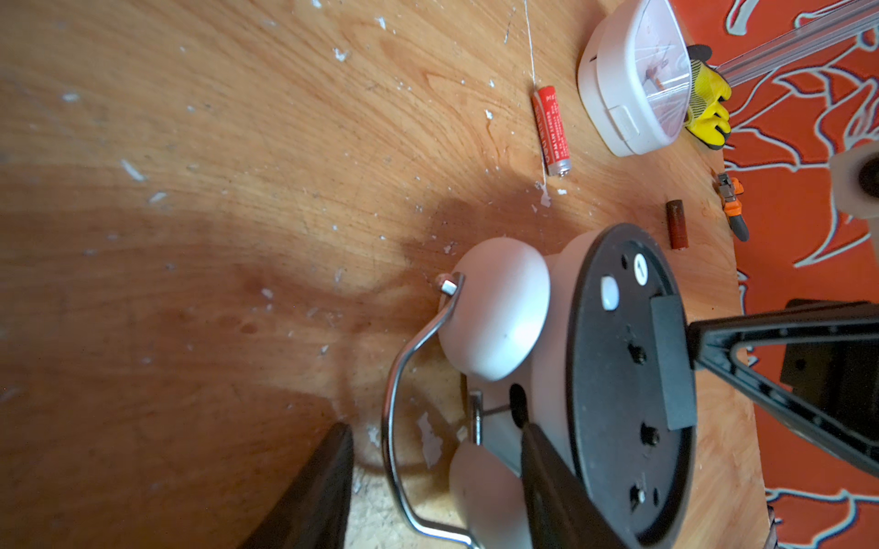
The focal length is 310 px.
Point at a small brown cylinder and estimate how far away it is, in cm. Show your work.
Position in the image: (676, 225)
Endpoints: (673, 200), (680, 249)
Apparent size = sqrt((680 - 673)**2 + (249 - 200)**2) = 49 px
Physical size ~ 4.9 cm
Distance = focal length * physical size / apparent size = 310 * 4.9 / 49 = 31.0 cm
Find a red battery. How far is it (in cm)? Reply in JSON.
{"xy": [552, 131], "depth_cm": 18.2}
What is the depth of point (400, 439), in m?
0.113
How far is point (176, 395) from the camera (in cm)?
7.7
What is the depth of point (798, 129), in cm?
53.2
